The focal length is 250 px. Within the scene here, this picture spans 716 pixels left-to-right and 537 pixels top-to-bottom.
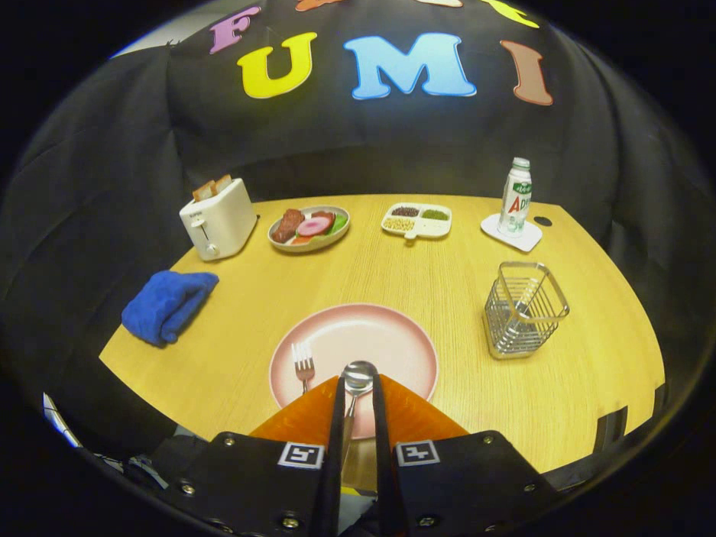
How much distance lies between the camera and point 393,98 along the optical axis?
1.840ft

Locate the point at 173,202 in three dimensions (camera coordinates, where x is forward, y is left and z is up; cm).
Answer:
(85.3, 81.2, 34.6)

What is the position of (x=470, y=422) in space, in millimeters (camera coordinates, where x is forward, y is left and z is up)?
(196, -119, -185)

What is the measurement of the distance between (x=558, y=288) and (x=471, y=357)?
0.14 m

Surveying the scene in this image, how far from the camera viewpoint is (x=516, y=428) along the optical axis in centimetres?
17.2

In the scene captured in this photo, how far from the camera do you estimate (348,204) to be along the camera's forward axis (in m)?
0.74

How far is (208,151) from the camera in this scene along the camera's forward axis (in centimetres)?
76.5

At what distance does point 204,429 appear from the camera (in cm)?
20.8

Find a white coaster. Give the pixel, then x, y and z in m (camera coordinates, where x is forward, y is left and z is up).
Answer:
(513, 234), at (0.474, -0.341, 0.091)

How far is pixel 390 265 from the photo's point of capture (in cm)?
45.7

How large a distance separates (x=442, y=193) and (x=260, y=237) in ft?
1.87

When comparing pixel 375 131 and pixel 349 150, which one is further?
pixel 349 150

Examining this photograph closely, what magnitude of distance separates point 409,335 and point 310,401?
21.4 cm

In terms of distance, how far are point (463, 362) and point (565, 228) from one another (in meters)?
0.55

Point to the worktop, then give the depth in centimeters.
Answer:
[446,277], 40.5 centimeters

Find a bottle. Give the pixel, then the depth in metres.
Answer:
(516, 197), 0.427 metres

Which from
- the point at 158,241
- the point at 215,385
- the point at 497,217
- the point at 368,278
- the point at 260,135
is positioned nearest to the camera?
the point at 215,385

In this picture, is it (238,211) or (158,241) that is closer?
(238,211)

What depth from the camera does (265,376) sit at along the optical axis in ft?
0.93

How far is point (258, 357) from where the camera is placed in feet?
1.03
